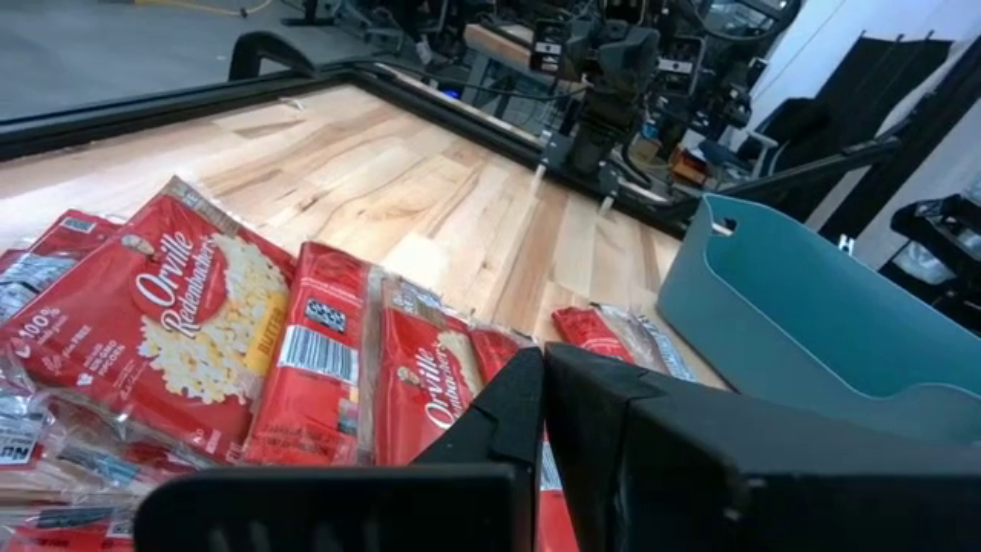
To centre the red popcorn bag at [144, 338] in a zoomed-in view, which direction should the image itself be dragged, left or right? right
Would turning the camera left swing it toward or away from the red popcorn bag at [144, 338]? toward
